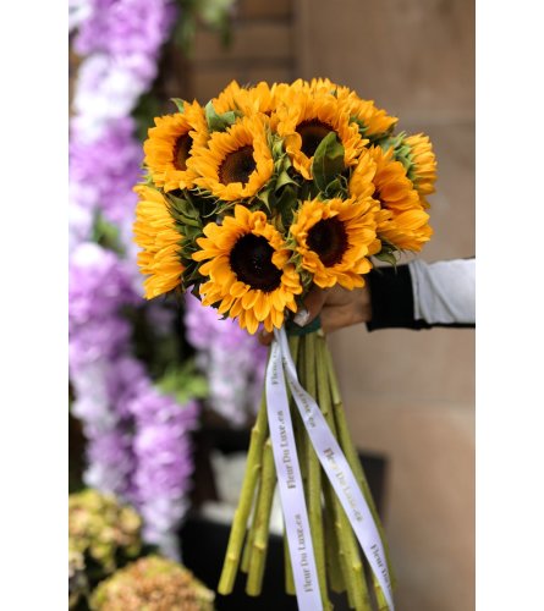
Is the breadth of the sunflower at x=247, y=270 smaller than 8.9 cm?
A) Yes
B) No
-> B) No
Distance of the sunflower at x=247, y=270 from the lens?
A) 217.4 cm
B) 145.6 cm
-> B) 145.6 cm
